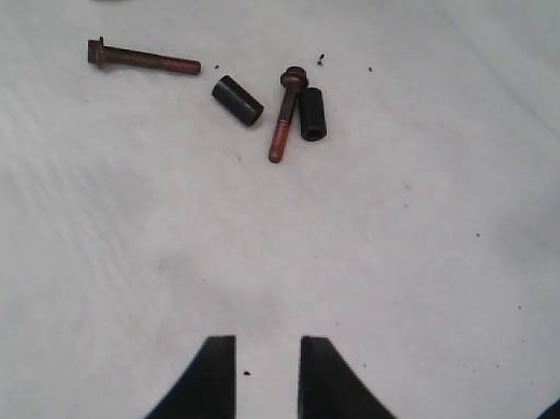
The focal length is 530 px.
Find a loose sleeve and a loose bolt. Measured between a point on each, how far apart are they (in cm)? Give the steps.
Loose sleeve: pixel (238, 100), depth ≈ 36.4 cm
Loose bolt: pixel (143, 59), depth ≈ 36.6 cm
Difference in the image plane ≈ 7.1 cm
Depth difference = 36.6 − 36.4 = 0.2 cm
Distance = √(difference in the image plane² + depth difference²) = √(7.1² + 0.2²) = 7.1 cm
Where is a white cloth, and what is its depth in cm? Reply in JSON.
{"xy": [81, 269], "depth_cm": 31.0}
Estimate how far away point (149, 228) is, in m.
0.33
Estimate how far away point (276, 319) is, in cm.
32.5
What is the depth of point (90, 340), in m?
0.29
